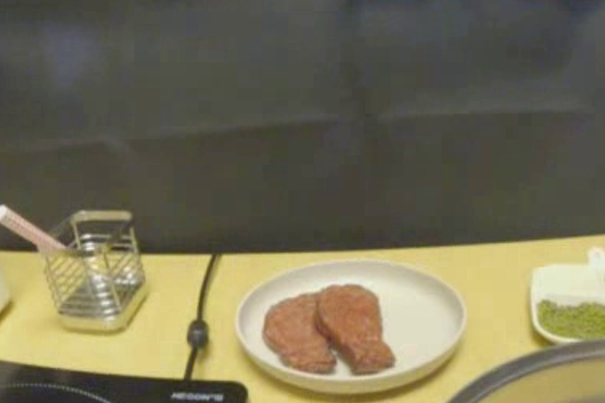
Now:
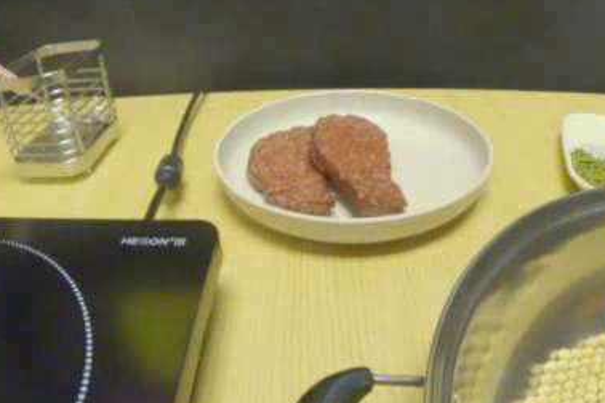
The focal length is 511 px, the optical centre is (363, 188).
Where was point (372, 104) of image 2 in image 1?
[365, 272]
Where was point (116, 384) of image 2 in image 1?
out of view
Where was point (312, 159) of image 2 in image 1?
[317, 324]
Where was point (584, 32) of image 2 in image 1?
[554, 183]
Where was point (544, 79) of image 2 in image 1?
[520, 228]
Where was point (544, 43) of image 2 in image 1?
[518, 197]
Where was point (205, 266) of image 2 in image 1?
out of view
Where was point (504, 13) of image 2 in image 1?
[480, 174]
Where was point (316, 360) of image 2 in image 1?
out of view
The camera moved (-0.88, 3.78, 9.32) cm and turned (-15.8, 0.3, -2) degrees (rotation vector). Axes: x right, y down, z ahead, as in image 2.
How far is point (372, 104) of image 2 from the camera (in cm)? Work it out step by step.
Same point in image 1: (365, 272)
Lens distortion: too large to triangulate
Estimated depth: about 48.6 cm
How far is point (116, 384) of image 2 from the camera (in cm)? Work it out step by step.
Same point in image 1: out of view, so can't triangulate
Estimated depth: about 17.4 cm
